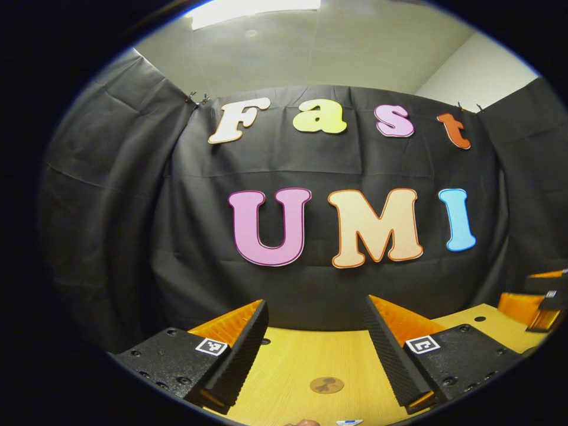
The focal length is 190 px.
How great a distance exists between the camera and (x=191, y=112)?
896mm

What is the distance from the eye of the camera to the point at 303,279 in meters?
0.618

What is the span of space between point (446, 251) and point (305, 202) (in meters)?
0.587

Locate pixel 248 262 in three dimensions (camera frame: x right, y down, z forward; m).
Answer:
(-0.132, 0.201, 0.659)

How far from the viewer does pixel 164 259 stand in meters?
0.672

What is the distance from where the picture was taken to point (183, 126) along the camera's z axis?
0.844m

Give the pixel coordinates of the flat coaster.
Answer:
[326,385]

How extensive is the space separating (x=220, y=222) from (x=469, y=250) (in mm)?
1020

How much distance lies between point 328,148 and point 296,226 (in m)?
0.376

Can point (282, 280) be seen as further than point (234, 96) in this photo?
No

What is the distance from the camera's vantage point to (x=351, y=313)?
57.0 centimetres

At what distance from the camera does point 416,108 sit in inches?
26.30

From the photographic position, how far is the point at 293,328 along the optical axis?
0.604m

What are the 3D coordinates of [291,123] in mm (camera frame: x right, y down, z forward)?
(18, -457, 766)

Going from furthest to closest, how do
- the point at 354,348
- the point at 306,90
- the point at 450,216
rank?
the point at 306,90
the point at 450,216
the point at 354,348

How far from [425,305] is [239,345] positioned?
0.758 meters

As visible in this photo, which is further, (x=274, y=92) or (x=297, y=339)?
(x=274, y=92)

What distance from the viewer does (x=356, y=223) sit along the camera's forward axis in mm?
607
